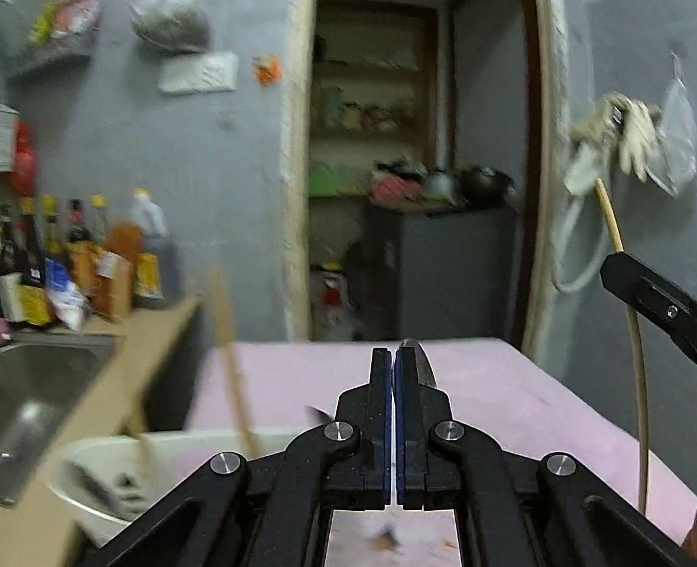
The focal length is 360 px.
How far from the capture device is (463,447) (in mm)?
72

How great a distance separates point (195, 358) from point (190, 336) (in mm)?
58

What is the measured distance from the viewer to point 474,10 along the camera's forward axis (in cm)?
139.8

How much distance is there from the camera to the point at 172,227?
2.477 ft

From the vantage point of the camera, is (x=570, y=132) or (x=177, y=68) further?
(x=570, y=132)

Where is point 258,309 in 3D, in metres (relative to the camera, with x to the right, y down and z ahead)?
(-0.215, 0.063, 0.848)

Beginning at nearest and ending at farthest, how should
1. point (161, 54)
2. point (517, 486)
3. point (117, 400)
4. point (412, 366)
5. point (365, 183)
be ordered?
point (517, 486) → point (412, 366) → point (117, 400) → point (161, 54) → point (365, 183)

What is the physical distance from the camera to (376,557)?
0.222 m

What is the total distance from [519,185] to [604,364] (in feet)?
2.524

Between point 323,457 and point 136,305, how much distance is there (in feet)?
2.538

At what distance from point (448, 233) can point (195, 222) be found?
863 millimetres

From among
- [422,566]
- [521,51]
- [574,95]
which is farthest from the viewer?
[521,51]

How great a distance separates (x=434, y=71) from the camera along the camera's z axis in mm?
1838

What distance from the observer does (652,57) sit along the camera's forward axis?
523 millimetres

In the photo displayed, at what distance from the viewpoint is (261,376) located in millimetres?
471

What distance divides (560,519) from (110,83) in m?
0.983

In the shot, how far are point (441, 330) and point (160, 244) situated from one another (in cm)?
104.9

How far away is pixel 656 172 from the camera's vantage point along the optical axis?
55.3 centimetres

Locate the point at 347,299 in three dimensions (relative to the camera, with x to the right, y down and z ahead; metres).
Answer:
(-0.006, 0.081, 1.888)

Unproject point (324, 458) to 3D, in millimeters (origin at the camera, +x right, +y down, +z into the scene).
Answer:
(-6, 38, 72)

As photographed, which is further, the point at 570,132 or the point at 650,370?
the point at 570,132

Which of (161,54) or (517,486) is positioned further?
(161,54)

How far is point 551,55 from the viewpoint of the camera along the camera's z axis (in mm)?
772
